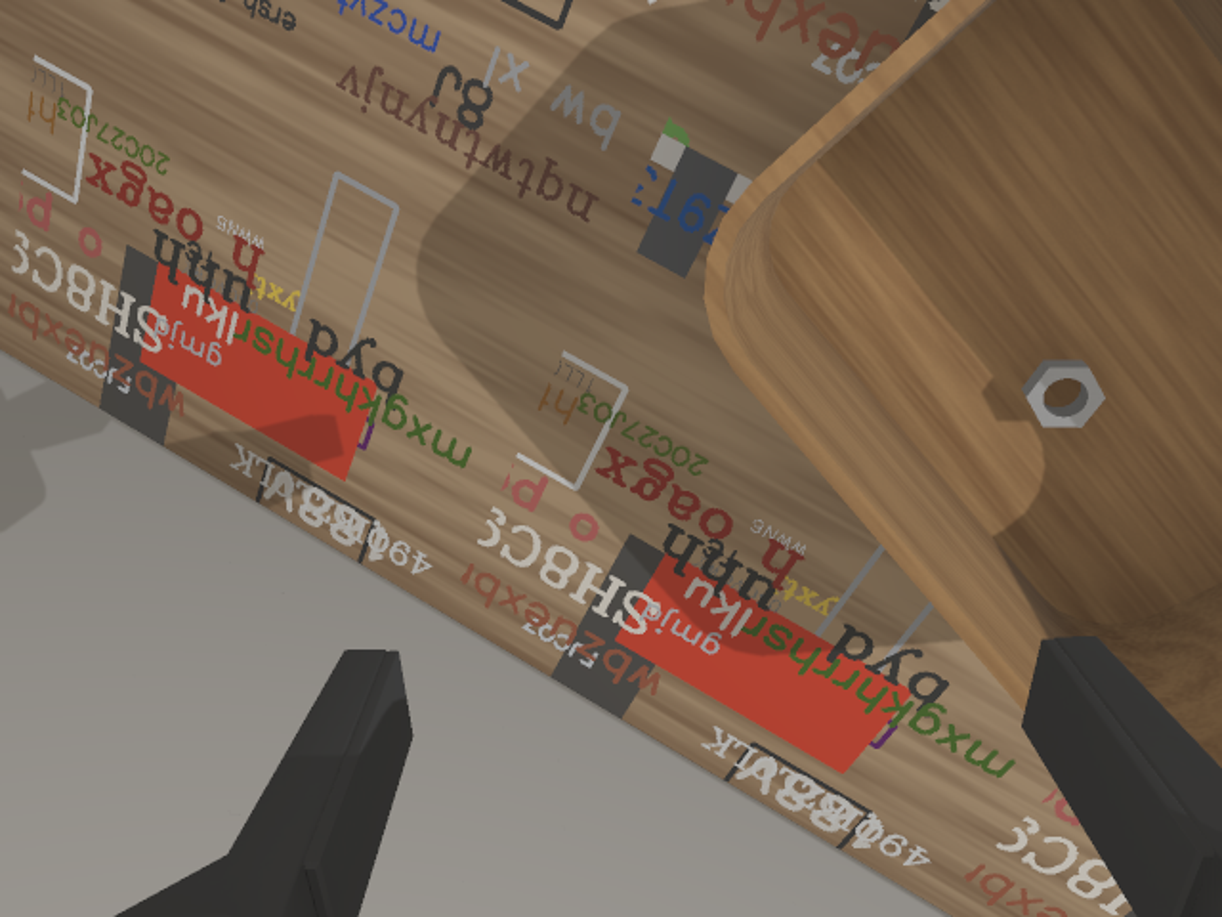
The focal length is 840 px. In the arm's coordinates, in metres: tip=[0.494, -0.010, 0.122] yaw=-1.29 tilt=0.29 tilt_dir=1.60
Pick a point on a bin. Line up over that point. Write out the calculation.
Bin: pixel (991, 277)
Going straight down, the gripper lands at: (810, 356)
Offset right in the picture: about 0.046 m
Offset up in the picture: about 0.024 m
Picture right, in the arm's axes = (cos(yaw), sin(yaw)) = (cos(-1.29), sin(-1.29)) = (0.277, -0.961)
Picture up, in the arm's axes = (-sin(yaw), cos(yaw)) = (0.961, 0.277)
Move = offset right * picture right + offset up * picture up = 0.046 * (0.277, -0.961) + 0.024 * (0.961, 0.277) = (0.036, -0.038) m
Target = tip + move = (0.494, -0.010) + (0.036, -0.038) = (0.530, -0.048) m
Length of the move = sqrt(0.036^2 + (-0.038)^2) = 0.052 m
Lined up to begin with (within 0.02 m)? 0.052 >= 0.02, so no
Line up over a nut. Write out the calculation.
Nut: pixel (1074, 409)
Going straight down, the gripper lands at: (810, 356)
Offset right in the picture: about 0.069 m
Offset up in the picture: about -0.010 m
Picture right, in the arm's axes = (cos(yaw), sin(yaw)) = (cos(-1.29), sin(-1.29)) = (0.277, -0.961)
Picture up, in the arm's axes = (-sin(yaw), cos(yaw)) = (0.961, 0.277)
Move = offset right * picture right + offset up * picture up = 0.069 * (0.277, -0.961) + (-0.010) * (0.961, 0.277) = (0.010, -0.069) m
Target = tip + move = (0.494, -0.010) + (0.010, -0.069) = (0.504, -0.079) m
Length of the move = sqrt(0.010^2 + (-0.069)^2) = 0.070 m
Lined up to begin with (within 0.02 m)? 0.070 >= 0.02, so no
